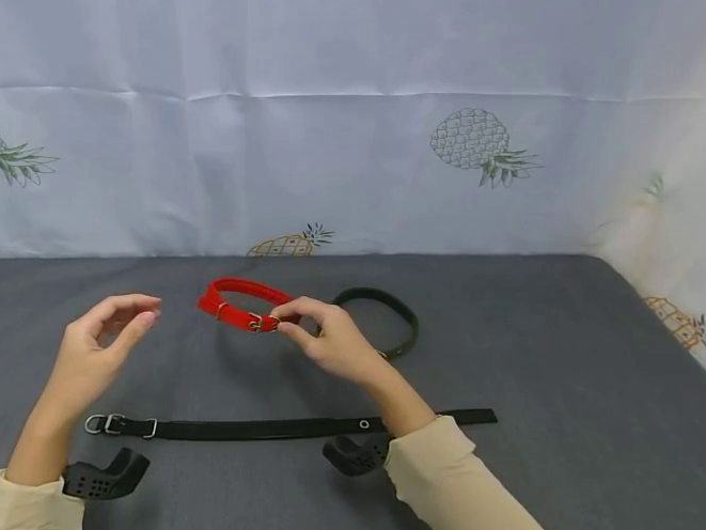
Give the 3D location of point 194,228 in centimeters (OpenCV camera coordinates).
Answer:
(-21.4, -5.4, 64.7)

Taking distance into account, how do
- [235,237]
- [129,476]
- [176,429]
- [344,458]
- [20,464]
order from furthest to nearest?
1. [235,237]
2. [176,429]
3. [344,458]
4. [129,476]
5. [20,464]

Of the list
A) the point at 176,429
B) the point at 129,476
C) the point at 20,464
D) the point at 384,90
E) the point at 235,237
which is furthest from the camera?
the point at 235,237

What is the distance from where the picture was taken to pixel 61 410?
34.6 centimetres

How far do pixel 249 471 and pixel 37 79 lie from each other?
0.509 metres

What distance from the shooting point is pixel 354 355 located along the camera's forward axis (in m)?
0.455

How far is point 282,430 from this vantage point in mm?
527

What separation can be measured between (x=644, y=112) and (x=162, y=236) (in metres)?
0.616

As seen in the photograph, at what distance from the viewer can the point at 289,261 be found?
730 millimetres

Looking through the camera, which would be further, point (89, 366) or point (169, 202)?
point (169, 202)

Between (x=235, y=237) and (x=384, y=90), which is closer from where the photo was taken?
(x=384, y=90)

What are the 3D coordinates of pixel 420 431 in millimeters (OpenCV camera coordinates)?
(51, 147, 426)

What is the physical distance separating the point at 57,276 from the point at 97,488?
391 millimetres

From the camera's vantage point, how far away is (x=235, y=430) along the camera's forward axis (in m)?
0.515

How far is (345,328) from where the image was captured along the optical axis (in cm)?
46.8

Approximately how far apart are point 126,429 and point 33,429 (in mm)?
153

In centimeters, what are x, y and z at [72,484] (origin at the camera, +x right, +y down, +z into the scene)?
(-21.1, 18.7, 34.9)

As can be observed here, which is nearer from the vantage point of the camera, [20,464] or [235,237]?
[20,464]

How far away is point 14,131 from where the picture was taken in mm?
501

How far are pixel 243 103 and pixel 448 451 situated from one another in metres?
0.423

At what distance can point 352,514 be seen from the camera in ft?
1.576

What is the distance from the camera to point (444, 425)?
0.439 m

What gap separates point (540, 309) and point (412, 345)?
20.4 centimetres
